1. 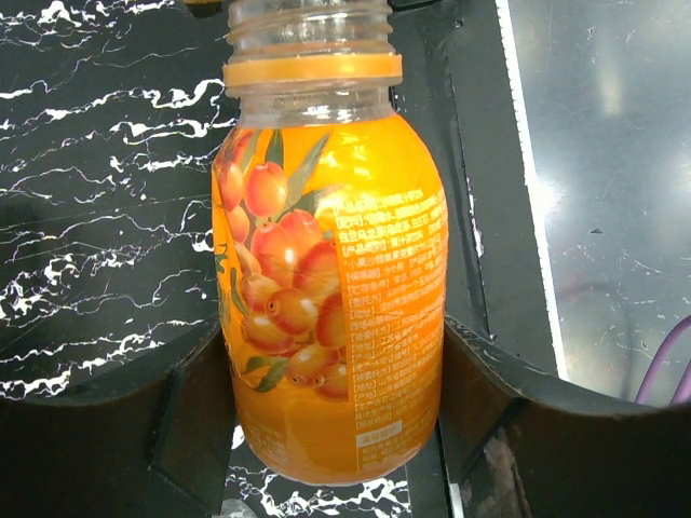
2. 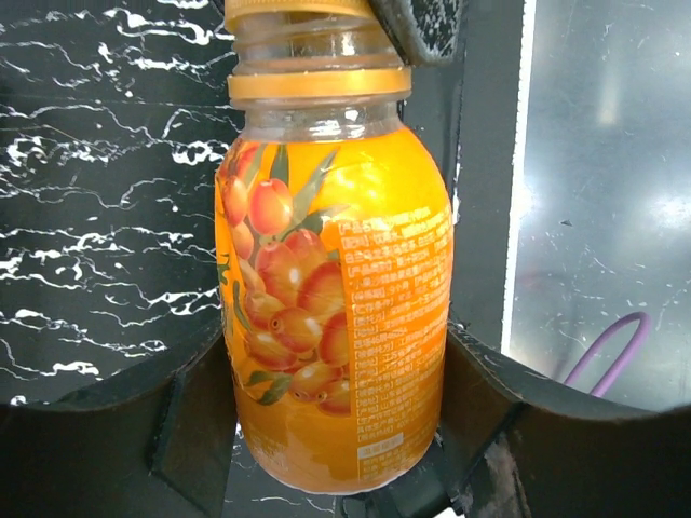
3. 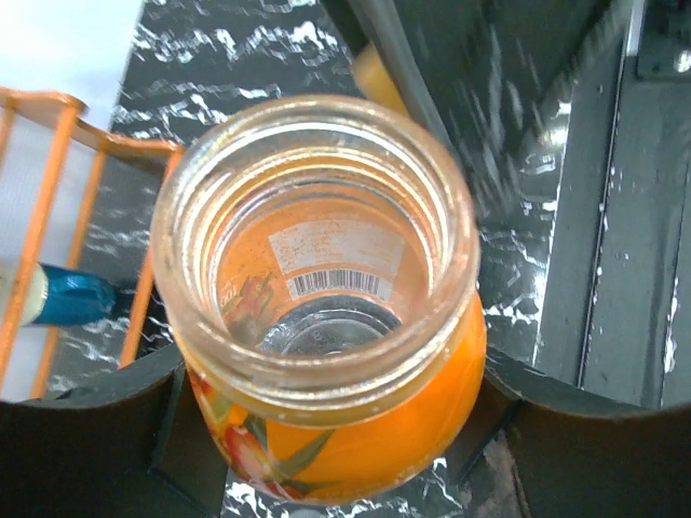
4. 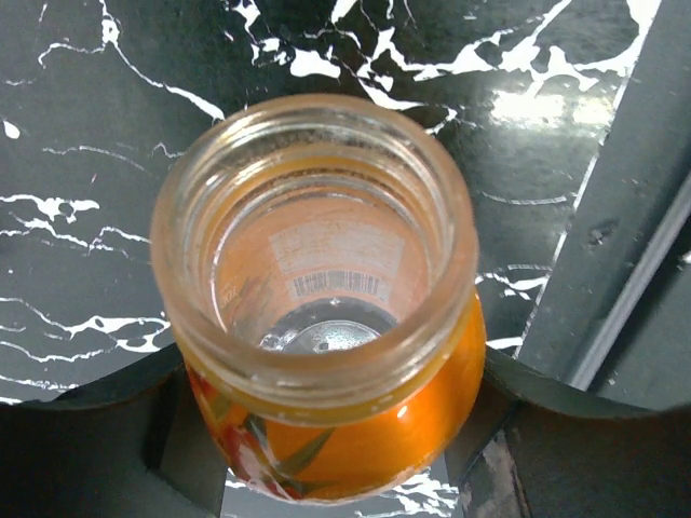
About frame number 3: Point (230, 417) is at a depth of 3 inches.
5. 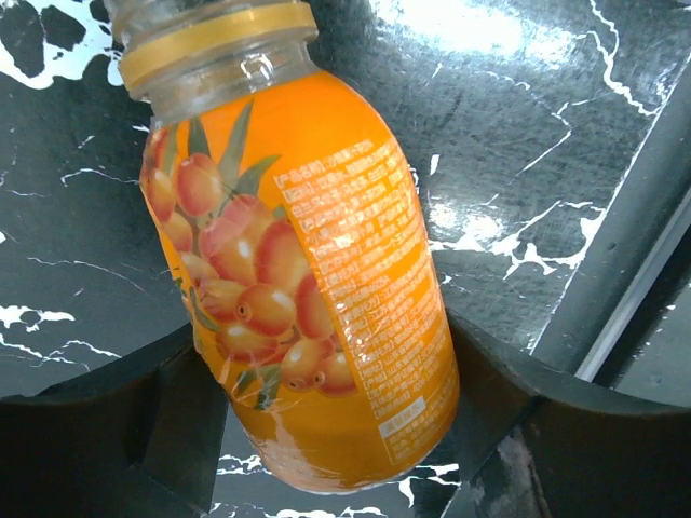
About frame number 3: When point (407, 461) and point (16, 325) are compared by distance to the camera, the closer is point (407, 461).
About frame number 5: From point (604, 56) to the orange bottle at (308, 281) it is 4 inches.
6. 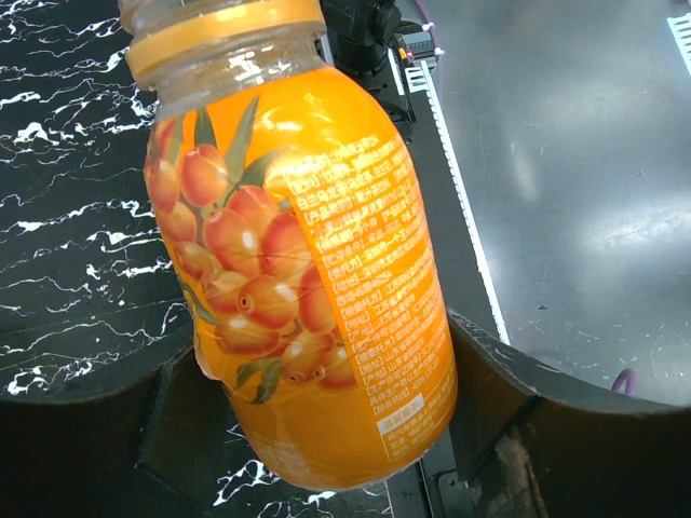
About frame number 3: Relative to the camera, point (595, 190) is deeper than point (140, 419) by 14 inches.
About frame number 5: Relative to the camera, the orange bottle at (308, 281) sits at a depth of 3 inches.
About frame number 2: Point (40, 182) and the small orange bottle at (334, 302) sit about 21 inches from each other.
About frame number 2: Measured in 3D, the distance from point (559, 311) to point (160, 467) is 17 inches.
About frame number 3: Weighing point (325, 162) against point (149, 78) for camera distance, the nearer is point (325, 162).
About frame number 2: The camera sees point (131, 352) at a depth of 18 inches.
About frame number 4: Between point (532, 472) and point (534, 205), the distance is 4 inches.
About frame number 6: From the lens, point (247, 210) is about 3 inches away.
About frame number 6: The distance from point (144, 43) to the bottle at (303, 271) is 2 inches.
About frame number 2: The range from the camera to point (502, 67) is 17 inches.
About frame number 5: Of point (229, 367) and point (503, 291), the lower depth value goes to point (229, 367).
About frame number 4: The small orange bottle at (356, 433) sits 3 inches from the camera.
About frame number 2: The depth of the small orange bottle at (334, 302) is 3 inches.
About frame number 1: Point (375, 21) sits 3 inches from the camera.
